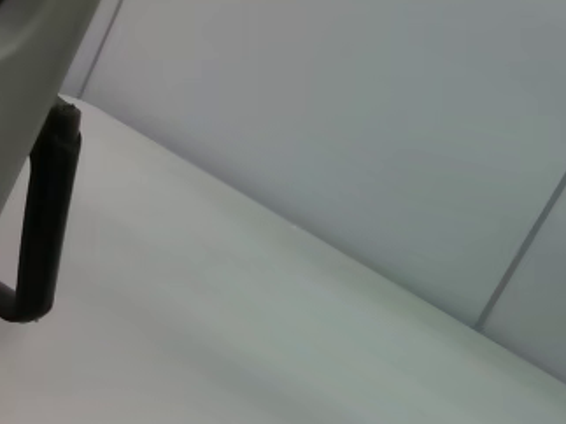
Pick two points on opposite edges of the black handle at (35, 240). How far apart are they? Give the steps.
Real size ≈ 8.0 cm
Edge pixels: (0, 315), (82, 143)
Size in pixels = √((82 - 0)² + (315 - 143)²) = 191 px
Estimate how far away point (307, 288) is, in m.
0.745
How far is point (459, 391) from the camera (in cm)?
71.6
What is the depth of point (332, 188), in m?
0.890
